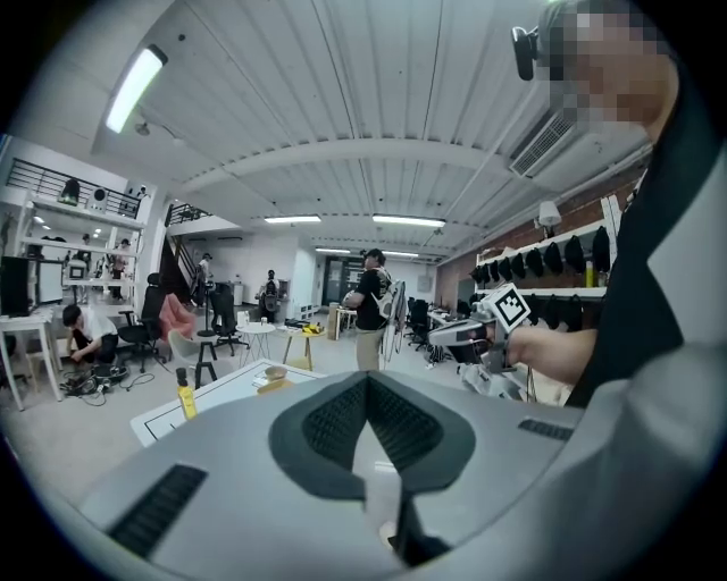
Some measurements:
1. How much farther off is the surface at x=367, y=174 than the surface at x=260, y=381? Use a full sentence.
The distance from the camera to the surface at x=367, y=174 exceeds that to the surface at x=260, y=381 by 1.48m.
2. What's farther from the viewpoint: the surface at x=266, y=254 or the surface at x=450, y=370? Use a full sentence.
Of the surface at x=266, y=254 and the surface at x=450, y=370, the camera is farther from the surface at x=266, y=254.
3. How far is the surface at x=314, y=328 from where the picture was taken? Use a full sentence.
The picture puts the surface at x=314, y=328 at a depth of 1.96m.
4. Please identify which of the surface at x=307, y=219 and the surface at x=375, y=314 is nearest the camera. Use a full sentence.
Of the surface at x=307, y=219 and the surface at x=375, y=314, the one in front from the camera's view is the surface at x=375, y=314.
